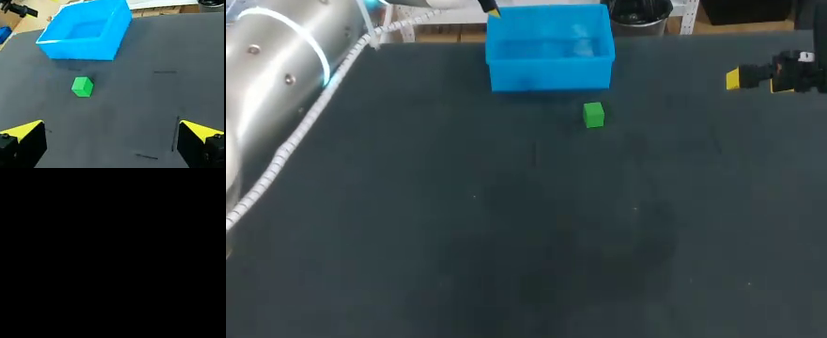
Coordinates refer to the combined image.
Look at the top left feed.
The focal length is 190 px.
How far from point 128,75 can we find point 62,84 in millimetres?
168

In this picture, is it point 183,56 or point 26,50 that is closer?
point 183,56

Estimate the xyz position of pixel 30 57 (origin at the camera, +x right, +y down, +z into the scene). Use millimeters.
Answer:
(-279, -82, 579)

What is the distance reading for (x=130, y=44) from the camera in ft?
1.38

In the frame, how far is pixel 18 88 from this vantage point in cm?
50.4

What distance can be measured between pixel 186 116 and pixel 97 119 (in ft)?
0.52

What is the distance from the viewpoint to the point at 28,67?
0.55m

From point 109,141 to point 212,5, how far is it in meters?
1.28

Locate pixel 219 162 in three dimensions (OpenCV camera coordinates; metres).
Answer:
(0.045, 0.035, 0.064)

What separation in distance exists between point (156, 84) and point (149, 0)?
1400 millimetres

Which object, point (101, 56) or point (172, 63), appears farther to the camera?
point (101, 56)

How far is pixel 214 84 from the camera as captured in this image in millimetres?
276

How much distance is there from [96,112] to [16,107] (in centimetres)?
25.1

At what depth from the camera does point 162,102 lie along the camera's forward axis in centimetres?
30.3

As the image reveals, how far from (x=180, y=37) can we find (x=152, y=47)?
0.07 metres

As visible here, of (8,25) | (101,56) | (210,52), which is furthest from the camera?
(8,25)

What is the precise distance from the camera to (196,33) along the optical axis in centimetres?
35.7

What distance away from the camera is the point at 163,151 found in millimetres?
256

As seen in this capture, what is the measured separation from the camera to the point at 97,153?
0.975ft

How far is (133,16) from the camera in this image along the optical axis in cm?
167.4

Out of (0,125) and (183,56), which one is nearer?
(183,56)

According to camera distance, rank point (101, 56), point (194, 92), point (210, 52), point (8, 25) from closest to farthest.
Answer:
point (194, 92) < point (210, 52) < point (101, 56) < point (8, 25)

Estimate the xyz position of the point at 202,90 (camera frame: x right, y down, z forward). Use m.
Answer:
(0.150, 0.015, 0.281)
